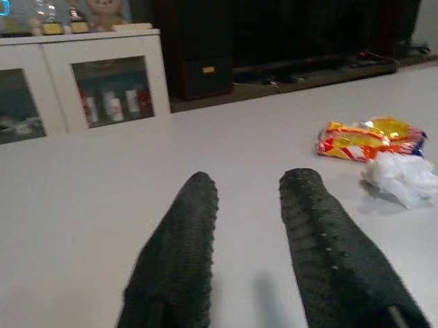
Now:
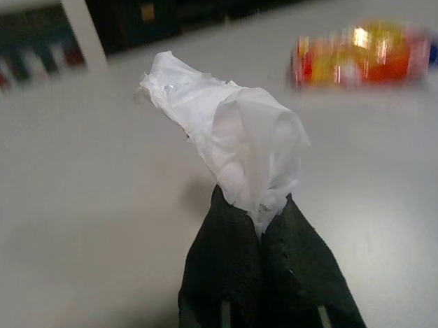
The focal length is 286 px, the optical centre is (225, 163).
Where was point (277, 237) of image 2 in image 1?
on the gripper
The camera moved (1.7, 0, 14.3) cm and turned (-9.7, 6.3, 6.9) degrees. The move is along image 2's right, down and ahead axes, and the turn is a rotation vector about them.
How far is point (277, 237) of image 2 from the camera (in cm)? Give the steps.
Same point in image 1: it moves with the camera, so can't triangulate
Depth by eye ≈ 6.5 cm
